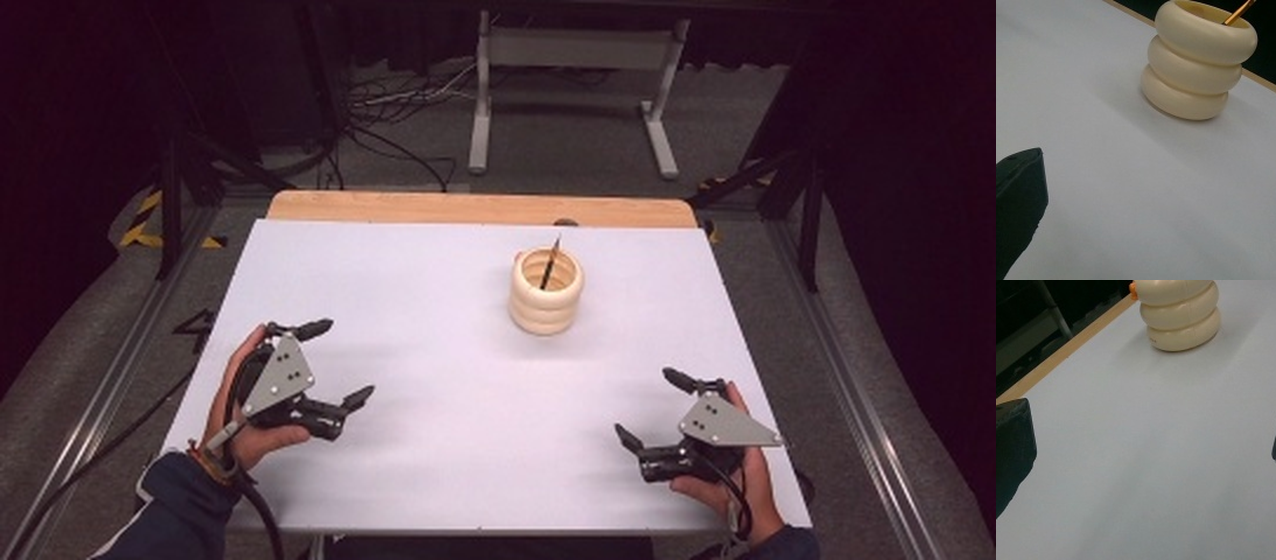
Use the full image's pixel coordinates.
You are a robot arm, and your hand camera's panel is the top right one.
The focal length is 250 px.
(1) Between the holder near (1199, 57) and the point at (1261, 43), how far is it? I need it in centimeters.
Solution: 162.2 centimeters
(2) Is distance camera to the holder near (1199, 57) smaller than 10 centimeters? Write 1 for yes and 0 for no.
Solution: 0
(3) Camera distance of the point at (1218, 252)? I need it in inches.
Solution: 6.4 inches
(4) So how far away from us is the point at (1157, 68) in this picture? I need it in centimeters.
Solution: 25.4 centimeters
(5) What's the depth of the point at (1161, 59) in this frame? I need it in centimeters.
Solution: 24.6 centimeters
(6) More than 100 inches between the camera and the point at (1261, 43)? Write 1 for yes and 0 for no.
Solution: 0
